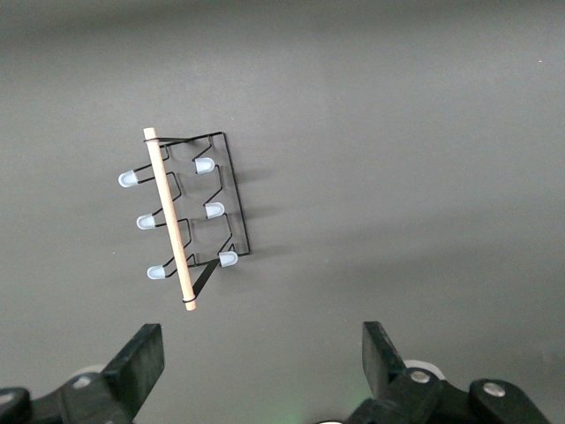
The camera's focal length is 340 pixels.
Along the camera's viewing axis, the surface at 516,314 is 67 cm out.
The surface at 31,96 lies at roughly 60 cm from the camera.
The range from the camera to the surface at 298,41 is 58 cm.
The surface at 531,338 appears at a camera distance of 68 cm.
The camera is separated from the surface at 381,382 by 12 cm.
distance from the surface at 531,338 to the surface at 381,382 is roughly 74 cm
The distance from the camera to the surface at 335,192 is 62 cm.
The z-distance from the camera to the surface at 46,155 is 61 cm.
